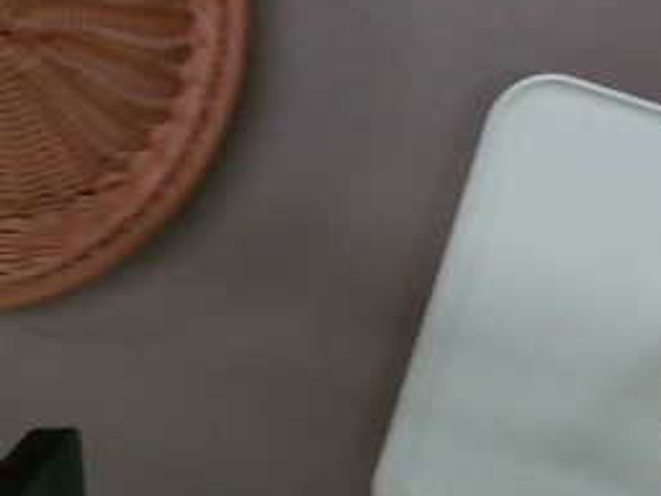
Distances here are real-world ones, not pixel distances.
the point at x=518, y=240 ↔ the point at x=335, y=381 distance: 0.13 meters
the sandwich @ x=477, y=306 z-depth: sandwich not found
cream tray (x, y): x=579, y=343
